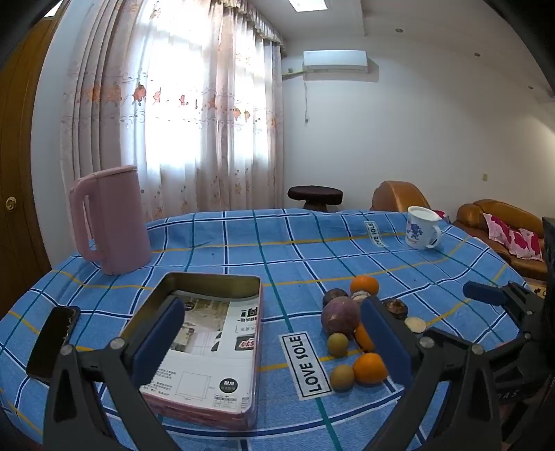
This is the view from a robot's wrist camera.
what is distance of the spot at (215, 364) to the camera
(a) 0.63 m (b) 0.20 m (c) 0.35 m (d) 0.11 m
b
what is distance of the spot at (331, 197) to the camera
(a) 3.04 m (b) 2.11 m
b
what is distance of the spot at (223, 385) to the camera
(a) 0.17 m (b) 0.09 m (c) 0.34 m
a
